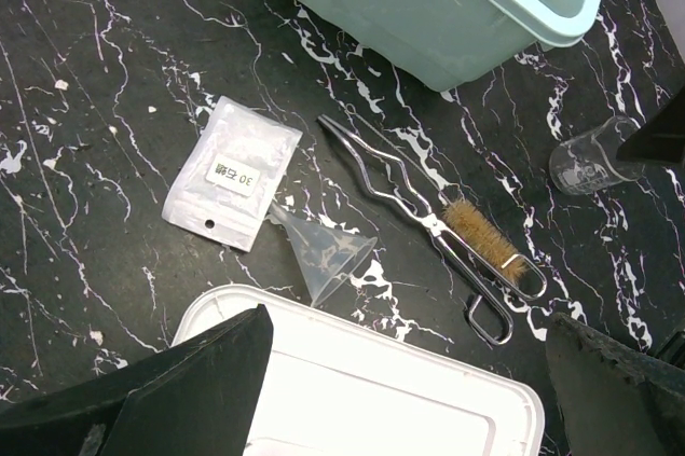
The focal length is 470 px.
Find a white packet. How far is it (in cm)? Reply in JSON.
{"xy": [224, 185], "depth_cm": 30.3}
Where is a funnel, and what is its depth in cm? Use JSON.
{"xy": [330, 250], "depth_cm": 34.3}
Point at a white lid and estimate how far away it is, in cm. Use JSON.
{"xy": [391, 426], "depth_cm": 34.6}
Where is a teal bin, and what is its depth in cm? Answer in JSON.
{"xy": [444, 38], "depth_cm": 32.0}
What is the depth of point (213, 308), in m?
0.297
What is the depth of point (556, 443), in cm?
42.0
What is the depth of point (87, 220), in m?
0.277
